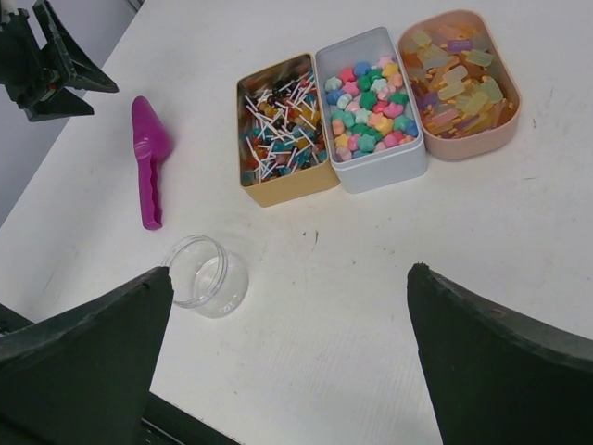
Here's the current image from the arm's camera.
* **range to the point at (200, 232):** 53.7 cm
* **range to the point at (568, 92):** 43.1 cm
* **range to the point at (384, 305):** 40.5 cm
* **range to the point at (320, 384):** 39.5 cm
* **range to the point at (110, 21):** 88.0 cm
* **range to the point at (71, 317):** 9.3 cm
